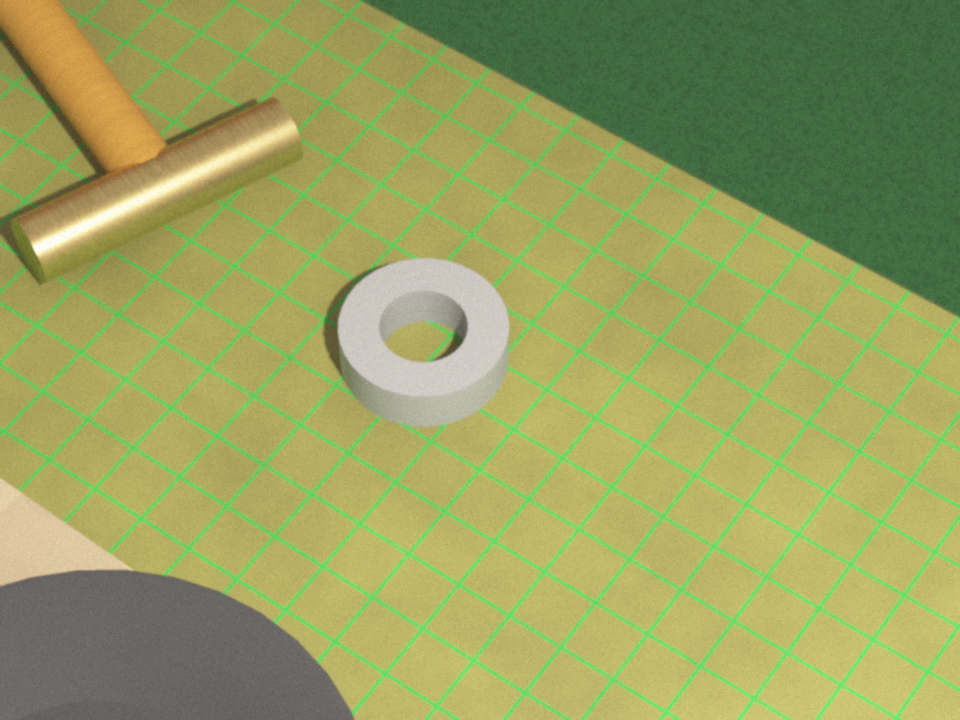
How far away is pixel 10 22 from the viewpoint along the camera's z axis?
100.0 centimetres

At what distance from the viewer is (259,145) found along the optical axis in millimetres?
960

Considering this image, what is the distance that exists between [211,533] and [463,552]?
0.289 feet

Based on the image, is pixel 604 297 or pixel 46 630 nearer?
pixel 46 630

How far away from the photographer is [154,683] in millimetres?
845

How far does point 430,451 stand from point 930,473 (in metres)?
0.18

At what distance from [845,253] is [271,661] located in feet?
3.17

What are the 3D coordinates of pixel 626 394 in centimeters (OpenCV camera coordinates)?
(5.3, 1.2, 92.2)

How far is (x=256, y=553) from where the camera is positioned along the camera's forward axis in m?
0.88

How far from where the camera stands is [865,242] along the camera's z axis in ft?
5.71

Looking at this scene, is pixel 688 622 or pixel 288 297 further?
pixel 288 297

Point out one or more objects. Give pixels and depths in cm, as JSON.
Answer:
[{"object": "hammer", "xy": [128, 149], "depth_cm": 95.6}]

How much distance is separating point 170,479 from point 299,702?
111 mm

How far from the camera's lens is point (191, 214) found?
970 millimetres

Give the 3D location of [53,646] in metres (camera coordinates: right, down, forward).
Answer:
(-0.142, 0.095, 0.848)

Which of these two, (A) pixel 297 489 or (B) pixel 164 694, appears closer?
(B) pixel 164 694

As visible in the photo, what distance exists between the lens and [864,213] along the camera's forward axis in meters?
1.75

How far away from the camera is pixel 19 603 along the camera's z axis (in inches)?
33.43
